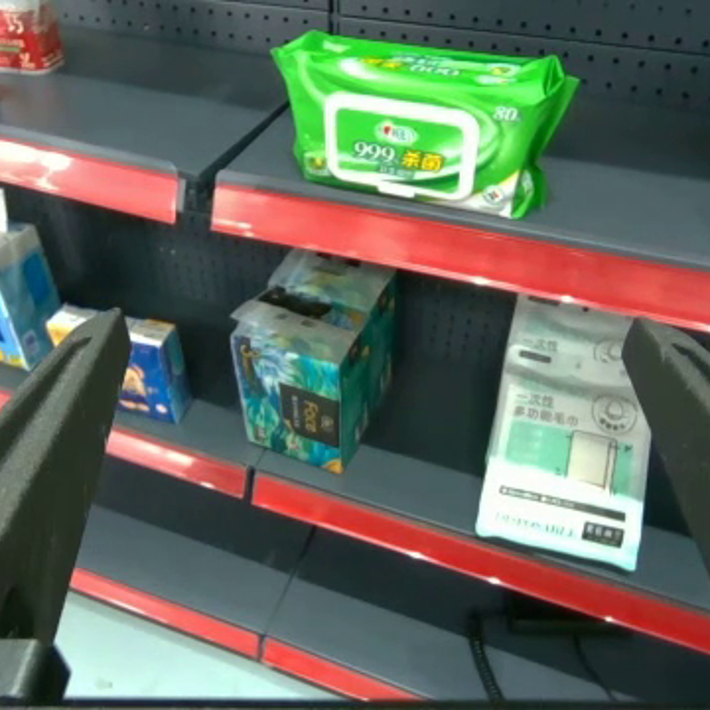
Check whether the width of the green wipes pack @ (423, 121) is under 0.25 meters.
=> Yep.
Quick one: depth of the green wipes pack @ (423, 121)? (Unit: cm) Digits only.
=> 45.0
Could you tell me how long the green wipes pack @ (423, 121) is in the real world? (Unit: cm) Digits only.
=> 18.7
